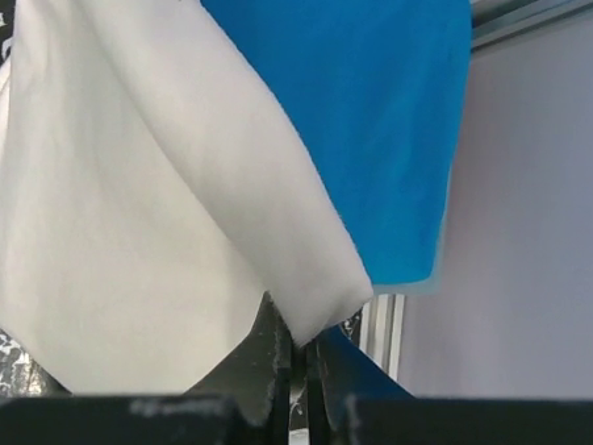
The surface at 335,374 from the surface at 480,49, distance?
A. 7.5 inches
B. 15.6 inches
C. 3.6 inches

B.

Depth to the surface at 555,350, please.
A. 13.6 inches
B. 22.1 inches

A.

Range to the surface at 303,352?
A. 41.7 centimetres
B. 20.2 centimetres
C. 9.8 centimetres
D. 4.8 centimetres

C.

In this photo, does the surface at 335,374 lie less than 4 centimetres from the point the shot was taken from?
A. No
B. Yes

A.

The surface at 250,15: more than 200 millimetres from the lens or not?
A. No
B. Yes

B.

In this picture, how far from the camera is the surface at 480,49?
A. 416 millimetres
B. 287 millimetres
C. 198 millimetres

A.

